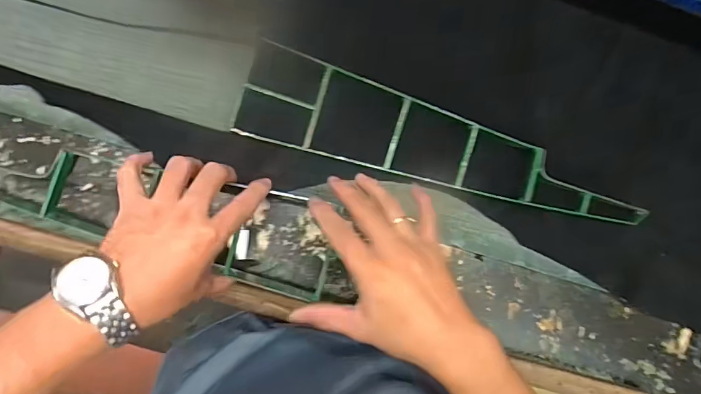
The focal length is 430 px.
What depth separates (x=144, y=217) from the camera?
0.34m

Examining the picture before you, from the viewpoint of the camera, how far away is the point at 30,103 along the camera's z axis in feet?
1.51

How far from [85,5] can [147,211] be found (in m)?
0.30

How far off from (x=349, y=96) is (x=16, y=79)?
1.230 ft

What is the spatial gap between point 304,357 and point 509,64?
43.9 cm

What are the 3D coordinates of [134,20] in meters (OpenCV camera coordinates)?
(-0.249, -0.203, 0.490)

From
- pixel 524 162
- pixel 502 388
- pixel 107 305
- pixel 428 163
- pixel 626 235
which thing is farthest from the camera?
pixel 428 163

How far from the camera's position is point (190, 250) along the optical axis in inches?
12.81

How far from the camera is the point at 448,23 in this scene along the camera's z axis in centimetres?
54.3

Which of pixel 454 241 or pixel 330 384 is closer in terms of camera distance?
pixel 330 384

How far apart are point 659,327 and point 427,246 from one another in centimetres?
43.8

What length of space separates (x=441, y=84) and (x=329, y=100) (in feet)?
0.50

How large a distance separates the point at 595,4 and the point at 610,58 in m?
0.07

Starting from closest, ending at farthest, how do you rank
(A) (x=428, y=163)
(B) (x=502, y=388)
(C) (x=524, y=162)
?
(B) (x=502, y=388)
(C) (x=524, y=162)
(A) (x=428, y=163)

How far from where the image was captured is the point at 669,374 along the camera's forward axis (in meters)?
0.59

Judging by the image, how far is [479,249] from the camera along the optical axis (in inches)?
20.76

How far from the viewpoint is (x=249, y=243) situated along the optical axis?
0.51 metres

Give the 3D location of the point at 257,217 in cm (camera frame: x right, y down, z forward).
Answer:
(-11.3, 2.5, 51.8)

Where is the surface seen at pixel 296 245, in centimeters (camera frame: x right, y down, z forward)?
(-6.6, 5.9, 52.2)

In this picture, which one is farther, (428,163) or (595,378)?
(428,163)

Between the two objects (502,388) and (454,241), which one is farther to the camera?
(454,241)

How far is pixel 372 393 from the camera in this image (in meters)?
0.32

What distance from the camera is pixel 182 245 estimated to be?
324 mm
